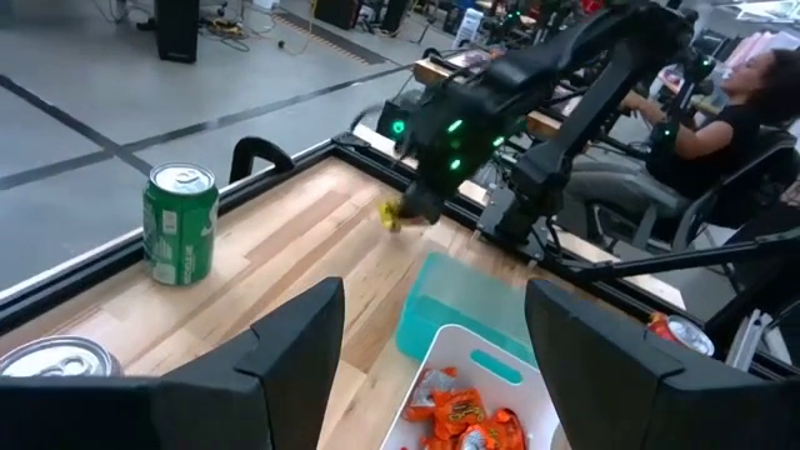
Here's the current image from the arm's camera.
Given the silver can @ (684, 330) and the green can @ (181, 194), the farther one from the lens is the silver can.
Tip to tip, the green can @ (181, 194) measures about 126 millimeters.
